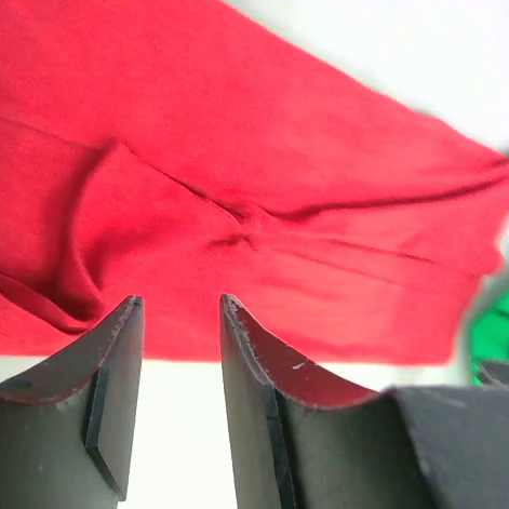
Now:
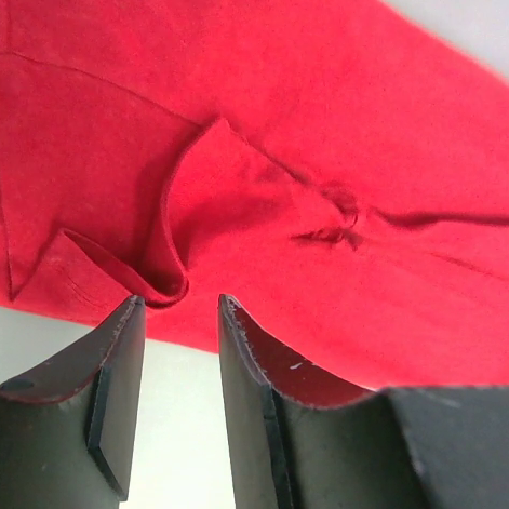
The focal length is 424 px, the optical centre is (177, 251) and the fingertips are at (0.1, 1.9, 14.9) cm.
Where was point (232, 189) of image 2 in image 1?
[137, 208]
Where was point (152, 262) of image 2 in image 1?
[66, 289]
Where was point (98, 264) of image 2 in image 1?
[11, 298]
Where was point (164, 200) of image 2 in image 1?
[72, 227]
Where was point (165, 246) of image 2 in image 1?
[78, 272]
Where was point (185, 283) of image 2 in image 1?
[101, 306]
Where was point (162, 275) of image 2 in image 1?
[77, 301]
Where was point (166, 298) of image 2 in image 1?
[83, 323]
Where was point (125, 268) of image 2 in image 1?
[40, 298]
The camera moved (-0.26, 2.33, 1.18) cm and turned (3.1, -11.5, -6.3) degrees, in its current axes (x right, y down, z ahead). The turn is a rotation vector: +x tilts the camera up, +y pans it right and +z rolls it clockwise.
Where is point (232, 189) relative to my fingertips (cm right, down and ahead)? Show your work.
Same point in image 1: (137, 208)
Lens distortion: small
With the camera's turn undone = (137, 208) rotated by (-3.1, 11.5, 6.3) degrees = (226, 232)
Shift in y = 232 − 189 = 43 px
Pixels from centre = 232 − 251 = -19 px
Depth = (focal length × move down − pixels from centre × move ahead) / shift = (424 × 2.33 − (-19) × 1.18) / 43 = (987.92 − (-22.42)) / 43 = 1010.34 / 43 = 23.5 cm
Right of the camera = (x − centre x) × depth / focal length = (232 − 177) × 23.5 / 424 = 3.0 cm
Down from the camera = (y − centre y) × depth / focal length = (189 − 251) × 23.5 / 424 = -3.4 cm
From the fingertips = (right, down, depth) − fingertips = (3.0, -3.4, 23.5) − (0.1, 1.9, 14.9) = (2.9, -5.3, 8.6) cm
If I closed now, would that point be between the fingertips? no
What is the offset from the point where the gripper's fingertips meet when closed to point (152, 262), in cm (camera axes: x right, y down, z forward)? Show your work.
Same point in image 1: (66, 289)
Lens distortion: small
With the camera's turn undone = (66, 289) rotated by (-3.1, 11.5, 6.3) degrees = (148, 303)
Shift in y = 303 − 262 = 41 px
Pixels from centre = 303 − 251 = 52 px
Depth = (focal length × move down − pixels from centre × move ahead) / shift = (424 × 2.33 − 52 × 1.18) / 41 = (987.92 − 61.36) / 41 = 926.56 / 41 = 22.6 cm
Right of the camera = (x − centre x) × depth / focal length = (152 − 177) × 22.6 / 424 = -1.3 cm
Down from the camera = (y − centre y) × depth / focal length = (262 − 251) × 22.6 / 424 = 0.6 cm
From the fingertips = (right, down, depth) − fingertips = (-1.3, 0.6, 22.6) − (0.1, 1.9, 14.9) = (-1.4, -1.3, 7.7) cm
If I closed now, would that point be between the fingertips? no
